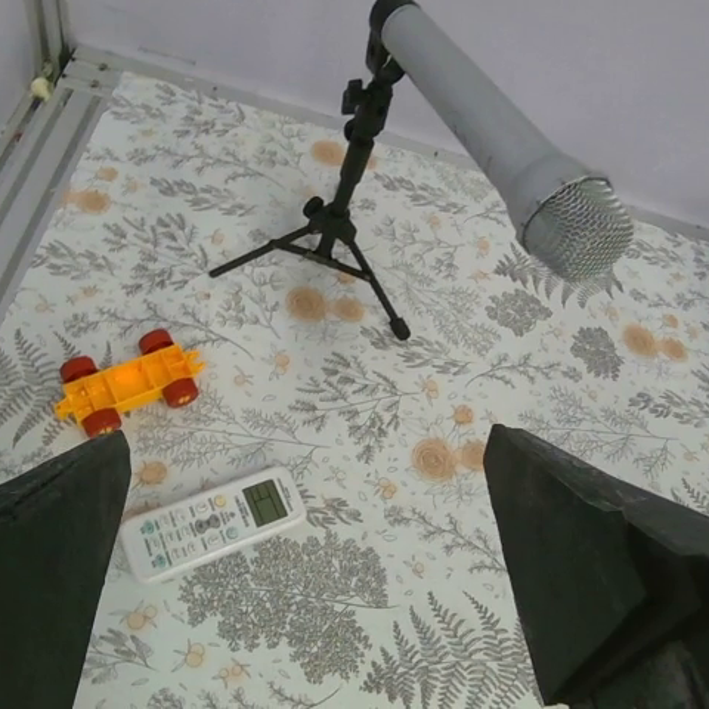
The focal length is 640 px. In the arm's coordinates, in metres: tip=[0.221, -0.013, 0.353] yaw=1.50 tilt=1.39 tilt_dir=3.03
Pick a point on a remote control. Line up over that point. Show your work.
Remote control: pixel (213, 520)
Going straight down, the gripper lands at: (204, 624)
Offset right in the picture ≈ -0.001 m
Offset up in the picture ≈ 0.068 m
Picture right, in the arm's axes = (cos(yaw), sin(yaw)) = (cos(1.50), sin(1.50)) = (0.071, 0.997)
Picture up, in the arm's axes = (-sin(yaw), cos(yaw)) = (-0.997, 0.071)
Move = offset right × picture right + offset up × picture up = -0.001 × (0.071, 0.997) + 0.068 × (-0.997, 0.071) = (-0.068, 0.004) m
New position = tip + move = (0.221, -0.013) + (-0.068, 0.004) = (0.153, -0.009) m
Distance to move = √((-0.068)² + 0.004²) = 0.068 m
Lined up before the move (within 0.02 m)? 0.068 ≥ 0.02, so no
